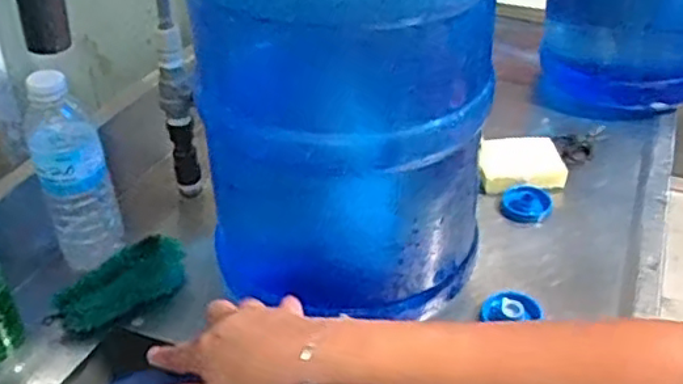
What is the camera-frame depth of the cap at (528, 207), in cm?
85.6
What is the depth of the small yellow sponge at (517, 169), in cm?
89.8
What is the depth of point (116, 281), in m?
0.673
